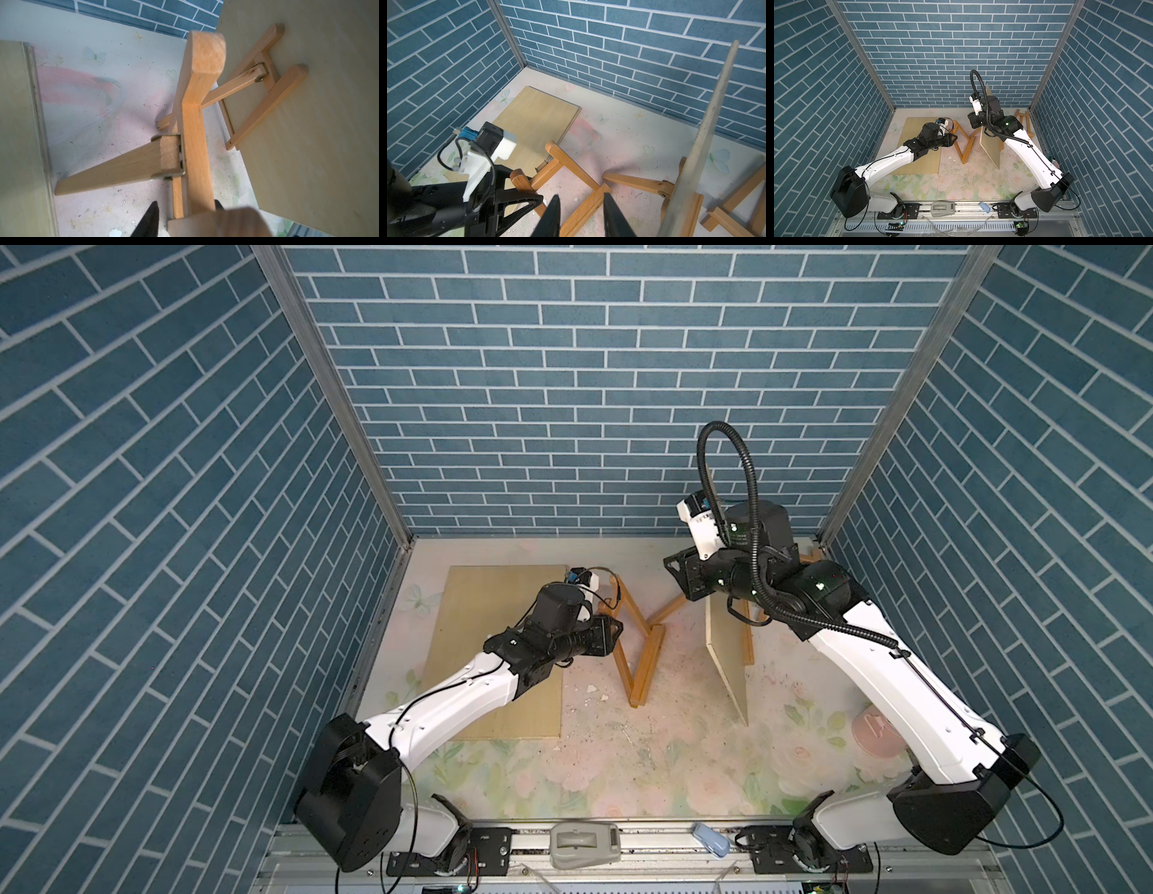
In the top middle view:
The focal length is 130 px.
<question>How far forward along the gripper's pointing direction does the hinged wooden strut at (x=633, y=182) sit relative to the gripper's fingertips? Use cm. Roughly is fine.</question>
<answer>16</answer>
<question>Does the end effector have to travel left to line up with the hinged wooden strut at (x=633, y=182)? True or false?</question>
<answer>false</answer>
